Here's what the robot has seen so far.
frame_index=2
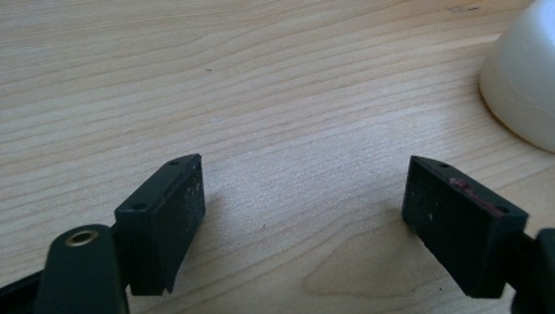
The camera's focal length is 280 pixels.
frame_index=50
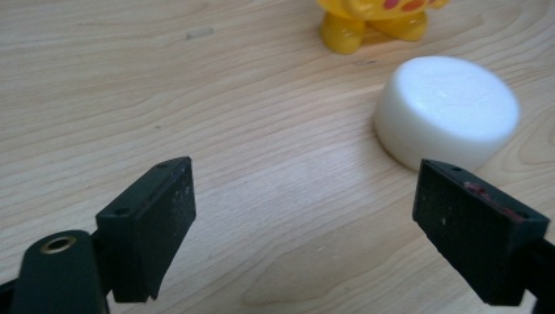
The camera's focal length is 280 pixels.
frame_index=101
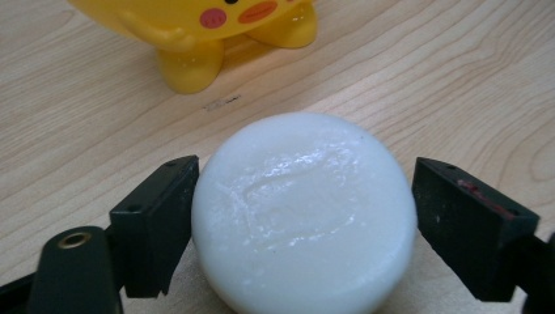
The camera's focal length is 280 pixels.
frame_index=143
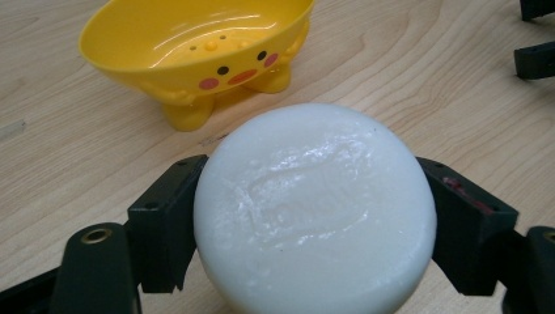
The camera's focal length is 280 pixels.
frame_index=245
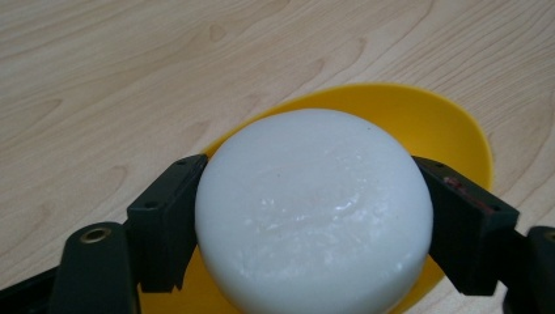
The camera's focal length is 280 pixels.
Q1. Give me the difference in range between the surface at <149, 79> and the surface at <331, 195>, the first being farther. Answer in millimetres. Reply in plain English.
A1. From the camera, the surface at <149, 79> is more distant than the surface at <331, 195> by 108 mm.

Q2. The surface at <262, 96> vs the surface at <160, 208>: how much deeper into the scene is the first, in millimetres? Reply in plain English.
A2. From the camera, the surface at <262, 96> is more distant than the surface at <160, 208> by 107 mm.

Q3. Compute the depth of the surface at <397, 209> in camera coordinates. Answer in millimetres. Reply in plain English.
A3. In camera coordinates, the surface at <397, 209> has a depth of 68 mm.

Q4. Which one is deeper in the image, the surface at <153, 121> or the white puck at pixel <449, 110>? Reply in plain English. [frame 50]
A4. Of the white puck at pixel <449, 110> and the surface at <153, 121>, the one sitting further away is the surface at <153, 121>.

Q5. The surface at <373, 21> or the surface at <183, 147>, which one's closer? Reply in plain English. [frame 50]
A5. From the camera's viewpoint, the closer of the surface at <183, 147> and the surface at <373, 21> is the surface at <183, 147>.

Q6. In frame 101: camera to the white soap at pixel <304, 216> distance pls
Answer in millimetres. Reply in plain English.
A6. The white soap at pixel <304, 216> is at a depth of 72 mm.

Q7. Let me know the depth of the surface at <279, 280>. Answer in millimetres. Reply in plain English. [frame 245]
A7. The range from the camera to the surface at <279, 280> is 61 mm.

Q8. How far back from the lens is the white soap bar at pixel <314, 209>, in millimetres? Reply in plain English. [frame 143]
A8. The white soap bar at pixel <314, 209> lies at roughly 67 mm from the camera.

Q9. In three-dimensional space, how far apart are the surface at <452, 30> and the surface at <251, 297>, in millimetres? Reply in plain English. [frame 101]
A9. The direct distance between the surface at <452, 30> and the surface at <251, 297> works out to 174 mm.

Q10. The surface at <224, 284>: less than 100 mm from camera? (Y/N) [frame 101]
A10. Y

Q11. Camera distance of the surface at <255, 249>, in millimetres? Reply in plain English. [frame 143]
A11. The distance from the camera to the surface at <255, 249> comes out to 64 mm.

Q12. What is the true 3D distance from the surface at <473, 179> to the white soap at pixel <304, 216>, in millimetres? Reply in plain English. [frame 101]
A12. The distance of the surface at <473, 179> from the white soap at pixel <304, 216> is about 46 mm.

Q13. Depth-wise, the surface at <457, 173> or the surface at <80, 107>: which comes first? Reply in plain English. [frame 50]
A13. Checking the surface at <457, 173> against the surface at <80, 107>, the one with less depth is the surface at <457, 173>.

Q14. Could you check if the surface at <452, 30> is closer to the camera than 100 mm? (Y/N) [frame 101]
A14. N

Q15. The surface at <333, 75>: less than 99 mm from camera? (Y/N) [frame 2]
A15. N

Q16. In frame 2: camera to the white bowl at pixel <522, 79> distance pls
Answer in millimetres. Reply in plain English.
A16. The scene depth at the white bowl at pixel <522, 79> is 107 mm.

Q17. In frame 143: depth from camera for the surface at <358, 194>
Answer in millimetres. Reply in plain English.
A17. The range from the camera to the surface at <358, 194> is 69 mm.

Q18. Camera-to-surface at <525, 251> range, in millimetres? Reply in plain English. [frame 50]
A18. By my estimate, the surface at <525, 251> is 61 mm from the camera.

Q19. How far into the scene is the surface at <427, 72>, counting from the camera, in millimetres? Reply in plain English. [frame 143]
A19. The distance from the camera to the surface at <427, 72> is 204 mm.

